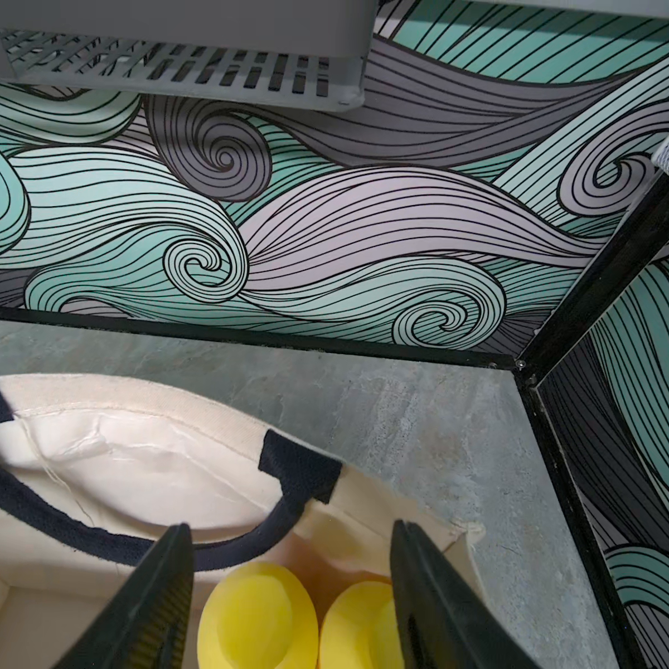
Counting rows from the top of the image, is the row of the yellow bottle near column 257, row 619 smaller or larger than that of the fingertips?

The row number is larger for the yellow bottle near column 257, row 619.

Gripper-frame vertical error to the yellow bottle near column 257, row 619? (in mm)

Move 76 millimeters down.

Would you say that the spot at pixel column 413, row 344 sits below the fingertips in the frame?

No.

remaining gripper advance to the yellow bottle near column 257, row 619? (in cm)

About 2.4 centimeters along the axis.

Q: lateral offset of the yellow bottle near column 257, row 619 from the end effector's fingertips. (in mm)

Approximately 12 millimeters to the left.

